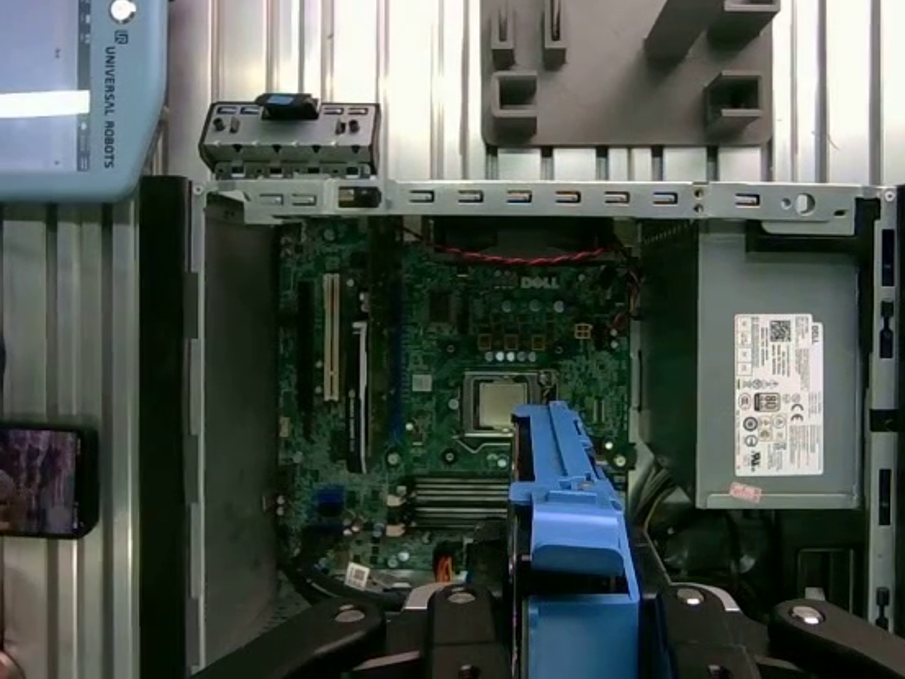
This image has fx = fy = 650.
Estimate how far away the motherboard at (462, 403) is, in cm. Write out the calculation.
Physical size ~ 24.0 cm
Edges: (281, 402), (629, 404)
Size in pixels = sqrt((629 - 281)**2 + (404 - 402)**2) = 348 px
Distance = focal length * physical size / size in pixels = 650 * 24.0 / 348 = 44.8 cm
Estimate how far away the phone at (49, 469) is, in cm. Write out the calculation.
Physical size ~ 7.7 cm
Edges: (49, 427), (49, 537)
Size in pixels = 537 - 427 = 110 px
Distance = focal length * physical size / size in pixels = 650 * 7.7 / 110 = 45.5 cm
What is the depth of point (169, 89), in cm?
46.1
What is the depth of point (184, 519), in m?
0.29
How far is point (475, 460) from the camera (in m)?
0.45
